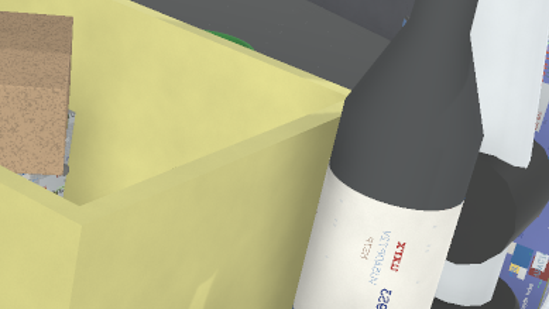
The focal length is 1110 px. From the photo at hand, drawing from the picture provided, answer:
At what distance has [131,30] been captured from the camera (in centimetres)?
72.3

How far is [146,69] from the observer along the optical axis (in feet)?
2.38

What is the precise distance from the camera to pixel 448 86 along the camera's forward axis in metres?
0.56

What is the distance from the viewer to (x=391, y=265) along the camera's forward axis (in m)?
0.58

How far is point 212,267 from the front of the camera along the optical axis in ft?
1.81

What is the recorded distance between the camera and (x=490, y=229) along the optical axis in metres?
0.69
